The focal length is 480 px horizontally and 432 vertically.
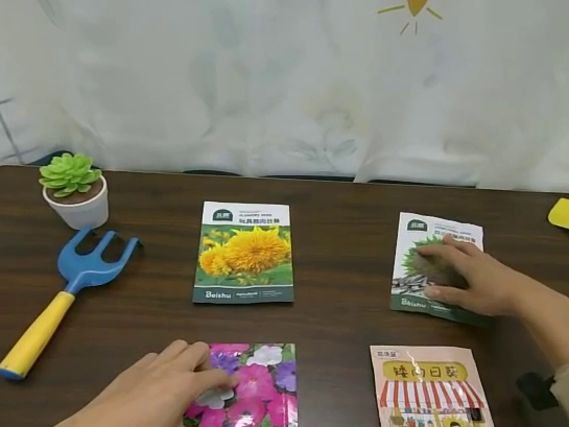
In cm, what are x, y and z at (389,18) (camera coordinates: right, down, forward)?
(11.9, -24.4, 56.0)

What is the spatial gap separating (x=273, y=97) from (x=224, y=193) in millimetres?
155

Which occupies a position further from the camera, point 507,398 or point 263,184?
point 263,184

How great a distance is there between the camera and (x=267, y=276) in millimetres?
565

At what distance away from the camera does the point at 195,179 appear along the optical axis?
0.70m

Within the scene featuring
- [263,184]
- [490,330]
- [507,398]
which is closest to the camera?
[507,398]

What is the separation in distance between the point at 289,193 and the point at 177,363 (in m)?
0.33

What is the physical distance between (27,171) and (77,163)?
168 millimetres

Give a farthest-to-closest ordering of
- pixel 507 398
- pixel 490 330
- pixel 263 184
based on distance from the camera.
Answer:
pixel 263 184
pixel 490 330
pixel 507 398

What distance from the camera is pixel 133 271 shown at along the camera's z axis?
0.57 meters

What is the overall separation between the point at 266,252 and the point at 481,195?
0.35m

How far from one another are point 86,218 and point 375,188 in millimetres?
386

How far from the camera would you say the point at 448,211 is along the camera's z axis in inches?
27.05

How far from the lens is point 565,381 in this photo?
38.2 centimetres

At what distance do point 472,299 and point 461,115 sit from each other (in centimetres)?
28.5

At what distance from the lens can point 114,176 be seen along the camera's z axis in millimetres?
722

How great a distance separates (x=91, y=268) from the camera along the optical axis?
541mm

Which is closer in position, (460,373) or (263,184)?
(460,373)

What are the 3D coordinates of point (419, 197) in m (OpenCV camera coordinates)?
(0.197, -0.026, 0.703)

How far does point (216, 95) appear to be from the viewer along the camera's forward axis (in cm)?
62.5

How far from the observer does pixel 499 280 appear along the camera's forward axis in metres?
0.47

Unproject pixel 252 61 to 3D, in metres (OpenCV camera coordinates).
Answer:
(-0.038, -0.199, 0.588)

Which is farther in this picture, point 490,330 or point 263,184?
point 263,184
